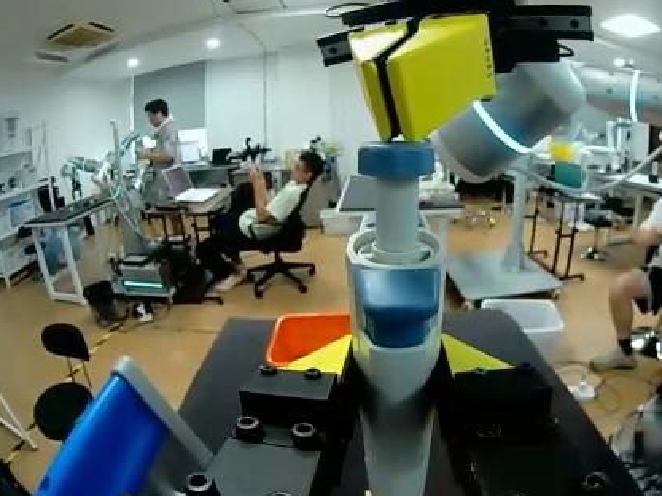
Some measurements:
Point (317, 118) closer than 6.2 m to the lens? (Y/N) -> Y
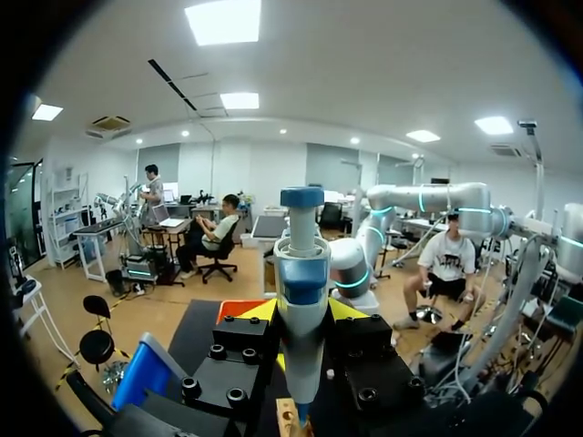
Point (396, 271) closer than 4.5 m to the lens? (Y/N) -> Y
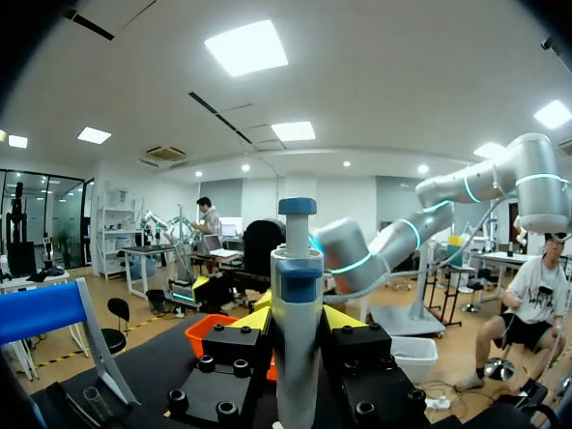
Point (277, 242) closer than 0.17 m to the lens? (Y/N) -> N
